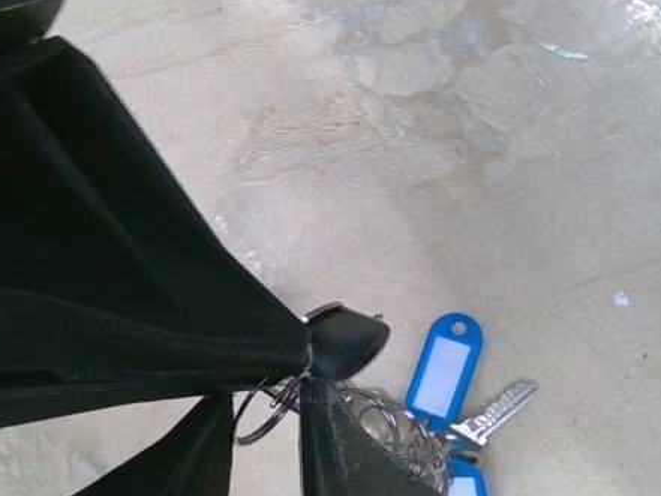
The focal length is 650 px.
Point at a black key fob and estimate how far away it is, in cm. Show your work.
Position in the image: (345, 331)
Endpoints: (345, 307), (352, 374)
Size in pixels = √((352 − 345)² + (374 − 307)²) = 67 px
Physical size ≈ 1.7 cm
Depth = focal length × physical size / size in pixels = 650 × 1.7 / 67 = 16.5 cm
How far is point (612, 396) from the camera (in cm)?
23.7
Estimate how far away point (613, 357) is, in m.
0.237
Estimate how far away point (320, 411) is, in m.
0.127
